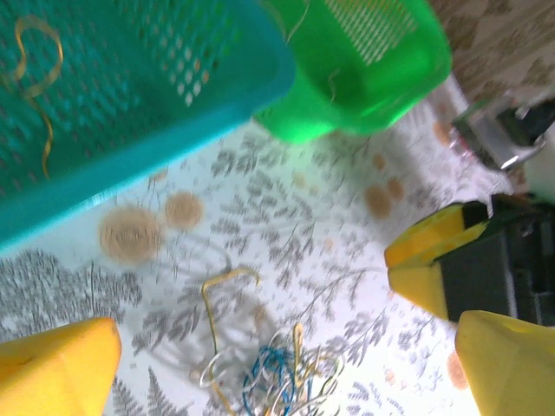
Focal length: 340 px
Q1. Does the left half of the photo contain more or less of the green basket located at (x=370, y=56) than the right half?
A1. less

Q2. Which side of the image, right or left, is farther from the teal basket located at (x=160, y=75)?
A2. right

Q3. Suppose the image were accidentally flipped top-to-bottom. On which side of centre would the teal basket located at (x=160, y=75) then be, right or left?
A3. left

